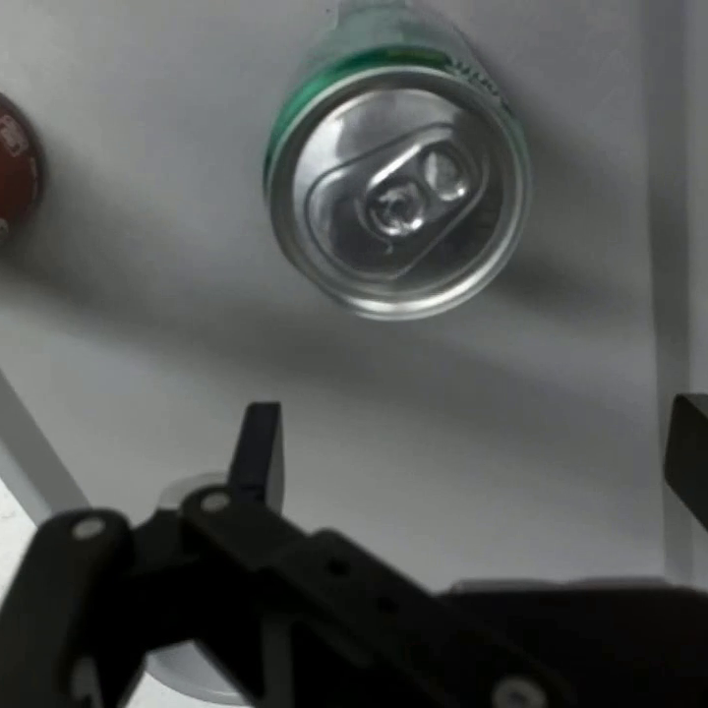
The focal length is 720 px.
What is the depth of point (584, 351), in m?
0.292
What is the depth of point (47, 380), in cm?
30.6
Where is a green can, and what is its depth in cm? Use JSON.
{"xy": [397, 163], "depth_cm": 14.3}
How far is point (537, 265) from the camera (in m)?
0.271
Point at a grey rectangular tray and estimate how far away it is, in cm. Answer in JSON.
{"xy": [476, 416], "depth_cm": 31.2}
